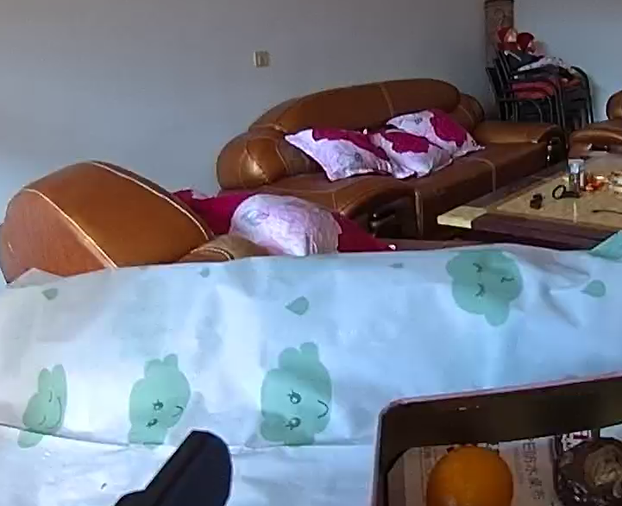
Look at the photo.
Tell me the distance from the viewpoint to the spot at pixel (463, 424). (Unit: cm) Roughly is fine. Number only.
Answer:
21
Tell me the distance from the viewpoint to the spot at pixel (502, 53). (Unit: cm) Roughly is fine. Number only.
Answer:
381
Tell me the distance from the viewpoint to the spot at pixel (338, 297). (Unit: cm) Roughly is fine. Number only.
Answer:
31
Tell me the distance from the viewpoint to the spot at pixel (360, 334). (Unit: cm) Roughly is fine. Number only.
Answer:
30
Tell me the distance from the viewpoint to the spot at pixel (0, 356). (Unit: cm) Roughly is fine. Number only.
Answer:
36
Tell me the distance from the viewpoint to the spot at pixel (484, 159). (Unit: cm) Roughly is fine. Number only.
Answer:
284
